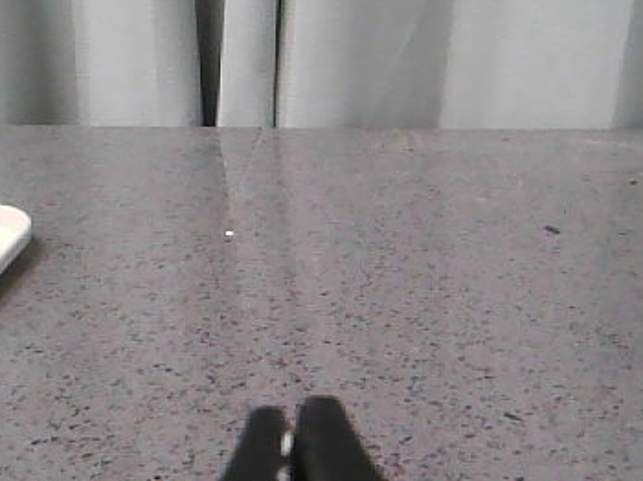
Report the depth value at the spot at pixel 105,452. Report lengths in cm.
approximately 28.2 centimeters
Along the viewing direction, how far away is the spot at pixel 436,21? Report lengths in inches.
approximately 25.4 inches
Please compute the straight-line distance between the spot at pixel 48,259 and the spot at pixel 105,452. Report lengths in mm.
approximately 161 millimeters
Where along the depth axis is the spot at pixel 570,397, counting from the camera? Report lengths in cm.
approximately 31.5 centimeters
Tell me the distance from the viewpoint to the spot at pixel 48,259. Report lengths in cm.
approximately 42.1 centimeters
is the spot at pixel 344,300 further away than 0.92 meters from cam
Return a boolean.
false
